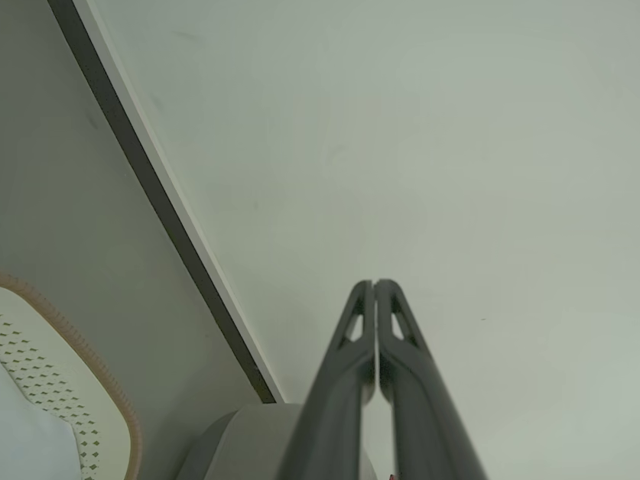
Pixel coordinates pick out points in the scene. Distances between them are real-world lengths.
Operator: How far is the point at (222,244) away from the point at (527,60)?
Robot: A string stretched from the point at (222,244) to the point at (527,60) would measure 0.615m.
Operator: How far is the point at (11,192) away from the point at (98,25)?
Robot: A string stretched from the point at (11,192) to the point at (98,25) would measure 0.264m.
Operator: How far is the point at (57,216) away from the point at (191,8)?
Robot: A string stretched from the point at (57,216) to the point at (191,8) would measure 0.336m.
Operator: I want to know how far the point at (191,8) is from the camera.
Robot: The photo places the point at (191,8) at a depth of 0.521m.
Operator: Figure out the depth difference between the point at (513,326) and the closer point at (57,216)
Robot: In this image, the point at (513,326) is behind the point at (57,216) by roughly 0.210m.
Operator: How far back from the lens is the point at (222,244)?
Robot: The point at (222,244) is at a depth of 0.774m.
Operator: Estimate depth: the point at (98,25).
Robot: The distance between the camera and the point at (98,25) comes out to 0.553m.
